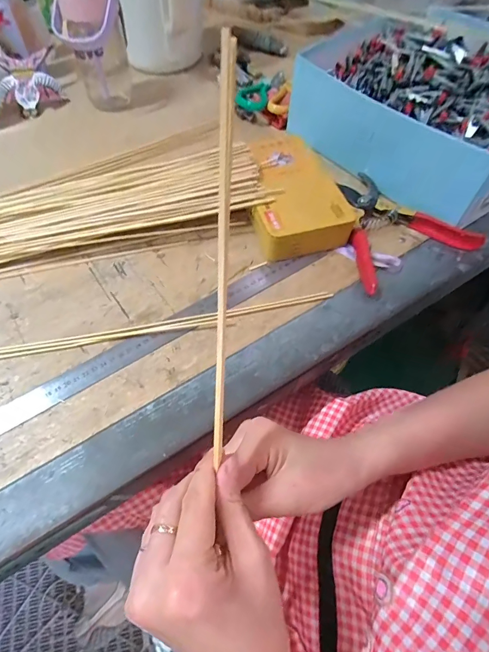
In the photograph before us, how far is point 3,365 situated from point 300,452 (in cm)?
31.4

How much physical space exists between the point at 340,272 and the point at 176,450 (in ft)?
0.898

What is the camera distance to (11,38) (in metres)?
0.625

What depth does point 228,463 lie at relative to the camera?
0.671 ft

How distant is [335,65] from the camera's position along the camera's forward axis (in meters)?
0.597

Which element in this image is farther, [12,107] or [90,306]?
[12,107]

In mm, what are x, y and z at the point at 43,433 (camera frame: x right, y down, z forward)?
(-191, 104, 316)

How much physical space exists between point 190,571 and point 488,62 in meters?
0.729

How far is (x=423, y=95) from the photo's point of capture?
1.845 feet

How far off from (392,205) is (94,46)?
48.2cm

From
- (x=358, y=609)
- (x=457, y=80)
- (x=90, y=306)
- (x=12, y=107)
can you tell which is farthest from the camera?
(x=12, y=107)

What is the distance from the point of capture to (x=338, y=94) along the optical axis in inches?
18.57

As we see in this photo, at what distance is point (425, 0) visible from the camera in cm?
76.7

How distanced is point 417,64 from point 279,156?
0.854 feet

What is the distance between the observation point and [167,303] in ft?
1.340

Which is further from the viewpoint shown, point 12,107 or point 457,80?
point 12,107

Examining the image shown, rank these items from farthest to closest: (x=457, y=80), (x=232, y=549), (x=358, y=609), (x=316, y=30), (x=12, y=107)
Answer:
1. (x=316, y=30)
2. (x=12, y=107)
3. (x=457, y=80)
4. (x=358, y=609)
5. (x=232, y=549)

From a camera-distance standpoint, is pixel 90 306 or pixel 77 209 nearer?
pixel 90 306

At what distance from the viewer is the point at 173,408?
1.093ft

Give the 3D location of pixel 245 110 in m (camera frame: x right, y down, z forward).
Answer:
(-0.004, -0.331, 0.606)

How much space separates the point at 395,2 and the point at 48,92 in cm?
68.5

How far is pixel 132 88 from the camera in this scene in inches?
26.61

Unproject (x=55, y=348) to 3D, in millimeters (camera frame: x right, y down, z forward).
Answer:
(-202, 28, 366)
